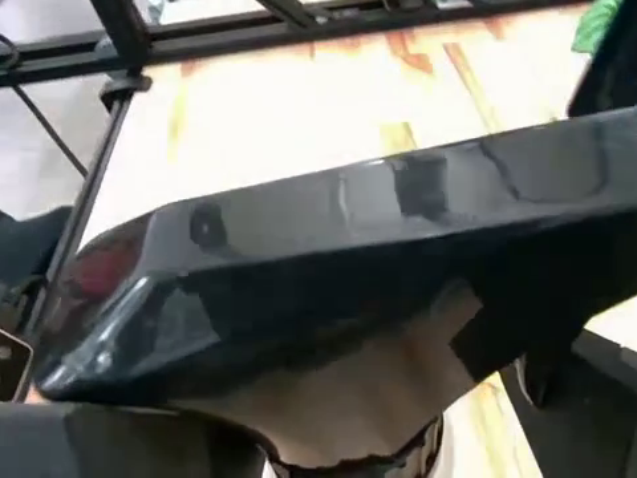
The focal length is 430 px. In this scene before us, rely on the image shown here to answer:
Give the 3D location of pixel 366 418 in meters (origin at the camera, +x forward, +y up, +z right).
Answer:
(0.071, -0.030, 0.008)

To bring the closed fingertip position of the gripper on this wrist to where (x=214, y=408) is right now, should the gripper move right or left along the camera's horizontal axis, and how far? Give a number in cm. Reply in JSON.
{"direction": "left", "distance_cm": 3.4}

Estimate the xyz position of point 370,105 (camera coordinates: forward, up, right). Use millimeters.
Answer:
(471, 147, 59)

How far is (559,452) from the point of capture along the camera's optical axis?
7.3 cm

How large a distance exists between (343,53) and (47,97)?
1.425 ft

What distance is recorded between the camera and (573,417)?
0.07 meters

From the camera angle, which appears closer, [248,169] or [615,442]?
[615,442]

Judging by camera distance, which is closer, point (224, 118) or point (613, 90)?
point (613, 90)

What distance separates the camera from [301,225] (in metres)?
0.06

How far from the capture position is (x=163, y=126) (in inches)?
19.72

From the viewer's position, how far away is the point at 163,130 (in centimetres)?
49.7

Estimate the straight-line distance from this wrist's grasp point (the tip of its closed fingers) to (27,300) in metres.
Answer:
0.34

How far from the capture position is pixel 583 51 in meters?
0.42

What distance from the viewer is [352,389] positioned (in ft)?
0.21

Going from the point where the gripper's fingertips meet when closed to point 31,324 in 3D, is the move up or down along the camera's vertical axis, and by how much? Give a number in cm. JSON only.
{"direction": "down", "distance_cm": 4.6}

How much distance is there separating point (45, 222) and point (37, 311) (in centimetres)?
23.6

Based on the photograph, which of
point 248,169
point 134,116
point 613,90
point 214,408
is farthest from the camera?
point 134,116

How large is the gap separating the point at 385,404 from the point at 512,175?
0.04 m

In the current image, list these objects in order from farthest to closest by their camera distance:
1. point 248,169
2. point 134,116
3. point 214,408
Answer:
point 134,116 > point 248,169 > point 214,408

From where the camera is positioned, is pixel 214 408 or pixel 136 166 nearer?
pixel 214 408

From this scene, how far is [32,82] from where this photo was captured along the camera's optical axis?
0.62m

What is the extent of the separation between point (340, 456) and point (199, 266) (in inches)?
1.80

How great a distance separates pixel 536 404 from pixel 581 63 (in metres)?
0.52

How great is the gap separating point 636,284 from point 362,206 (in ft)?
0.14

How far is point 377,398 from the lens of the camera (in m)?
0.07

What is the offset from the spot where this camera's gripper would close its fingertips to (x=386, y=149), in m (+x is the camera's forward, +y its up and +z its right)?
(0.314, 0.107, 0.048)

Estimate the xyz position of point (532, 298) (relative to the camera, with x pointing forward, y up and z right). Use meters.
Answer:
(0.058, -0.008, 0.030)
